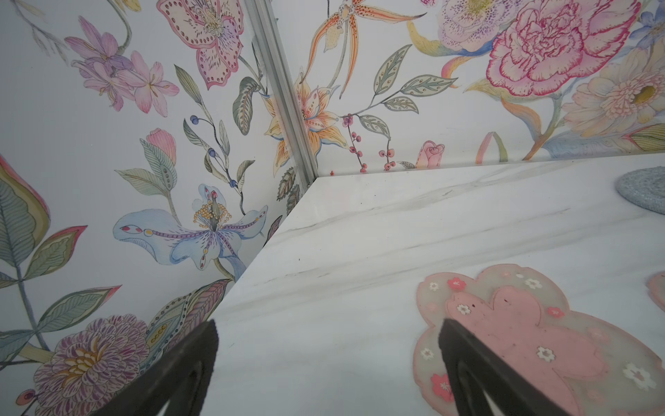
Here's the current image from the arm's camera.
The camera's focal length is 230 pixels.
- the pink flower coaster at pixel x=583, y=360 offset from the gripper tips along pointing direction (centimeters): 3.7
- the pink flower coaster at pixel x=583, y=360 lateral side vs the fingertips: right
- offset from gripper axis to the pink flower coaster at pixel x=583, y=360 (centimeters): right: 17.8, then down: 7.8
